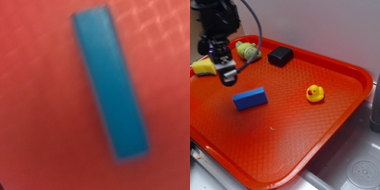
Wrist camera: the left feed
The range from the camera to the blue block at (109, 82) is 133 millimetres.
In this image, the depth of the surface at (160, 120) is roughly 156 millimetres.
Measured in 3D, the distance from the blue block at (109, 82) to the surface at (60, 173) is 60 millimetres.
